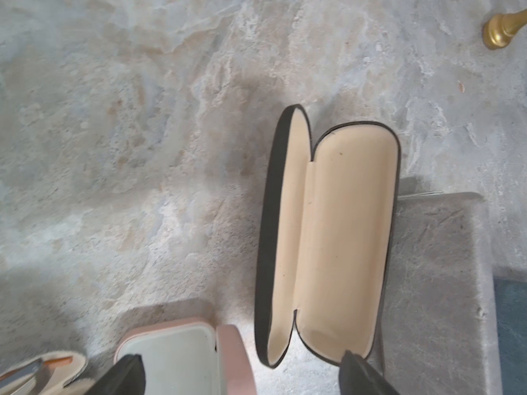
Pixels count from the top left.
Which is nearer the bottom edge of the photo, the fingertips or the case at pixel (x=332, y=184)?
The fingertips are closer to the bottom edge than the case at pixel (x=332, y=184).
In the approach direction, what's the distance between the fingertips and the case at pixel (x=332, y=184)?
Looking down the gripper's axis, the fingertips are behind the case at pixel (x=332, y=184) by 13.2 centimetres.
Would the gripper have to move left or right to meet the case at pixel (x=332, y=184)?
With the gripper as reference, the case at pixel (x=332, y=184) sits to the right.
